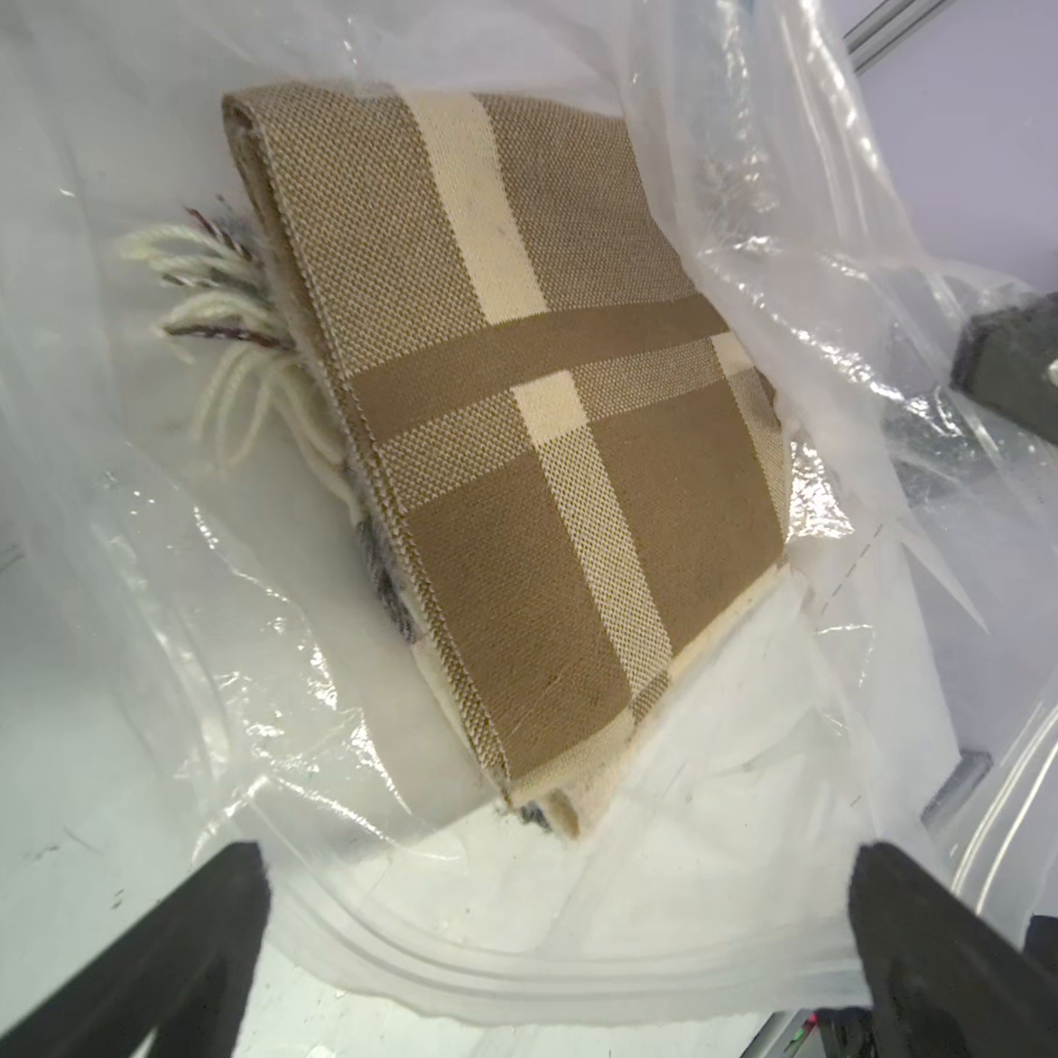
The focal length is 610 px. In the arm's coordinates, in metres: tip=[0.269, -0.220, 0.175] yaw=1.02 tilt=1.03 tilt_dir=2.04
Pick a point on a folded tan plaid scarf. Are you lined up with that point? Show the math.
Folded tan plaid scarf: at (512, 422)
Where the gripper would land, going straight down: (271, 819)
Gap right in the image ≈ 0.037 m
Gap up in the image ≈ 0.123 m
Image right, in the arm's axes = (cos(yaw), sin(yaw)) = (cos(1.02), sin(1.02)) = (0.523, 0.852)
Image up, in the arm's axes = (-sin(yaw), cos(yaw)) = (-0.852, 0.523)
Move = gap right × image right + gap up × image up = 0.037 × (0.523, 0.852) + 0.123 × (-0.852, 0.523) = (-0.085, 0.096) m
New position = tip + move = (0.269, -0.220) + (-0.085, 0.096) = (0.184, -0.124) m
Length of the move = √((-0.085)² + 0.096²) = 0.128 m
Lined up (within 0.02 m)? 0.128 ≥ 0.02, so no
